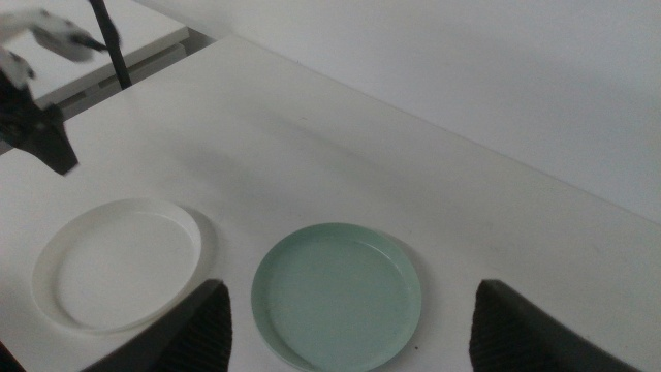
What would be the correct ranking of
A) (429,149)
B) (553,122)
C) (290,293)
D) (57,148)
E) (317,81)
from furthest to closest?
(317,81), (429,149), (553,122), (290,293), (57,148)

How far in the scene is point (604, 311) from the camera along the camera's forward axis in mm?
503

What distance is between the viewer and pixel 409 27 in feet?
2.194

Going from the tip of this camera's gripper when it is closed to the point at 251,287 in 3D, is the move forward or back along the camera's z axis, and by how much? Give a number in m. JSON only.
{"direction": "forward", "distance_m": 0.380}

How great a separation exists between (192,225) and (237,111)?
0.243m

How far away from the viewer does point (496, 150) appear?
0.692 metres

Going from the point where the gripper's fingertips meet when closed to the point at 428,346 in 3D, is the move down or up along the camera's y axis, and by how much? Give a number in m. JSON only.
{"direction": "down", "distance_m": 0.130}

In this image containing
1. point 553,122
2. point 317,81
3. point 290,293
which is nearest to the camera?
point 290,293

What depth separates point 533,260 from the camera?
54.9 centimetres

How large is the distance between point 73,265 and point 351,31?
20.21 inches

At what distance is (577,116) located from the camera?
1.921 feet

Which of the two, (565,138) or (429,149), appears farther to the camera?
(429,149)

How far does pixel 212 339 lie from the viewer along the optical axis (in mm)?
101

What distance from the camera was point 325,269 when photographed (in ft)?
1.756

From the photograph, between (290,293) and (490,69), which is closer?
(290,293)

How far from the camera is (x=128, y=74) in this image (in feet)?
2.664

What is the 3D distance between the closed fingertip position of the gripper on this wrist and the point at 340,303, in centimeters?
39.7

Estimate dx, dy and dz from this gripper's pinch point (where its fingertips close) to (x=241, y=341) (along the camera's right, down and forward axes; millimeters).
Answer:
(-92, 124, 358)

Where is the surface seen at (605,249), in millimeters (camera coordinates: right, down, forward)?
(335, 73, 557)

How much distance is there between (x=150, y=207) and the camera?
59.3cm

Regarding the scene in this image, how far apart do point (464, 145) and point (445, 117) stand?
6.0cm

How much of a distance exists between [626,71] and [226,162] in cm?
50.2

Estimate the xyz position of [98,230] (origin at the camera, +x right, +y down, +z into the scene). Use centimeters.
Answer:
(-27.9, 5.3, 58.0)

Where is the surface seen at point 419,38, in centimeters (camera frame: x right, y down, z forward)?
(13.7, -21.4, 67.0)

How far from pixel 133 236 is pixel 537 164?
54.9 cm

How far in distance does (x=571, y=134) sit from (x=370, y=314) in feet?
1.168
